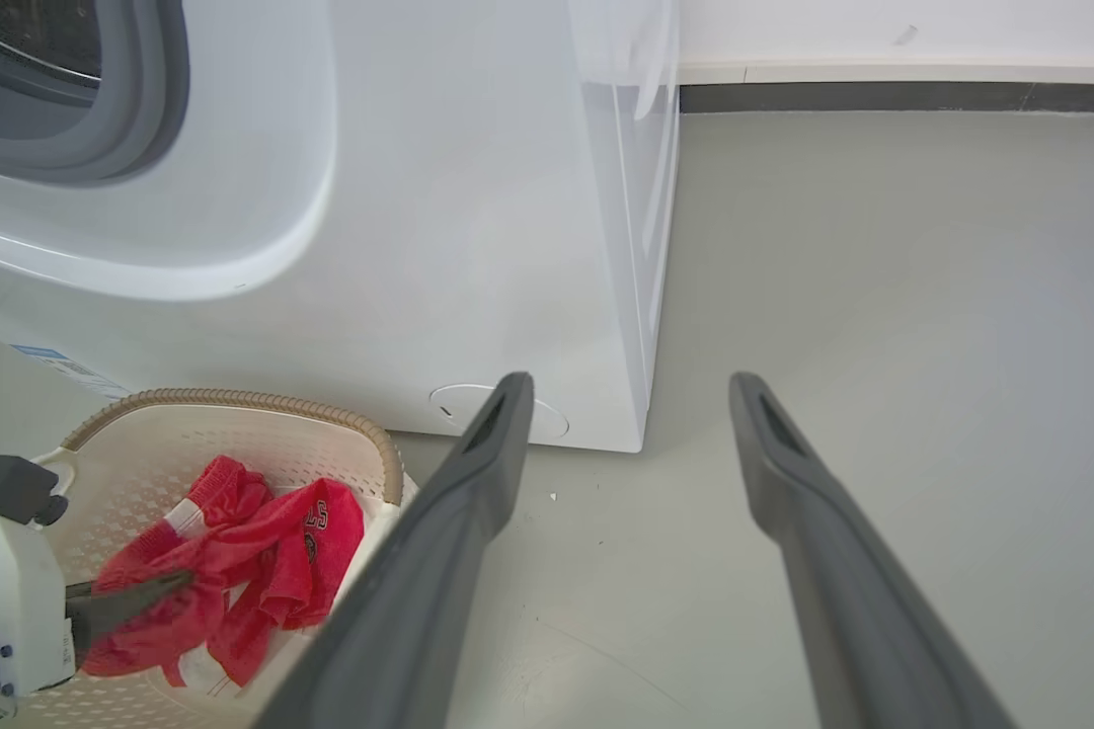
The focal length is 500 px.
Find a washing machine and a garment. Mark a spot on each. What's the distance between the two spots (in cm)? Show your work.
Washing machine: pixel (326, 193), depth ~ 22.7 cm
Garment: pixel (272, 545), depth ~ 41.1 cm
Offset across the image ~ 28.3 cm
Depth offset = 41.1 - 22.7 = 18.4 cm
Total distance = sqrt(offset across the image**2 + depth offset**2) = sqrt(28.3**2 + 18.4**2) = 33.8 cm
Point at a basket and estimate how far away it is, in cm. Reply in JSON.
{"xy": [128, 464], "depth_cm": 40.2}
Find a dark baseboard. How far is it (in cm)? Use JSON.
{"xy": [826, 94], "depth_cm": 74.0}
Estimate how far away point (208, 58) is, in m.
0.199
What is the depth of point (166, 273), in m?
0.323
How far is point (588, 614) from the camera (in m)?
0.409
